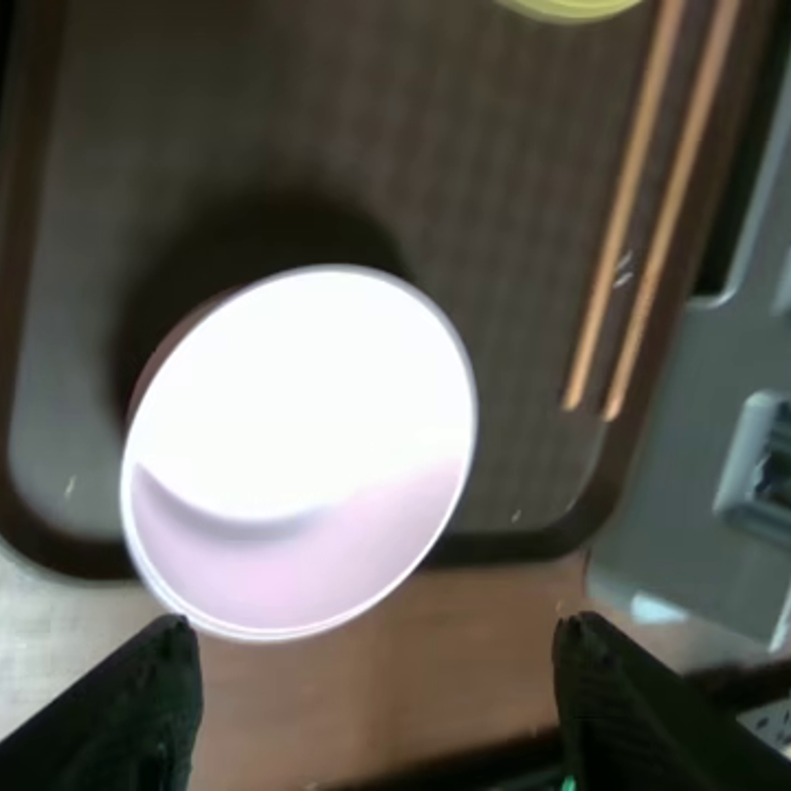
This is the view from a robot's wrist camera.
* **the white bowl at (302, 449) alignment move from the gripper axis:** left 26 mm / down 61 mm
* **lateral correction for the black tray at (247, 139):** left
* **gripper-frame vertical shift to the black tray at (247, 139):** up 46 mm
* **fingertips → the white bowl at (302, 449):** 172 mm
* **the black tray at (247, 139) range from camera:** 229 mm
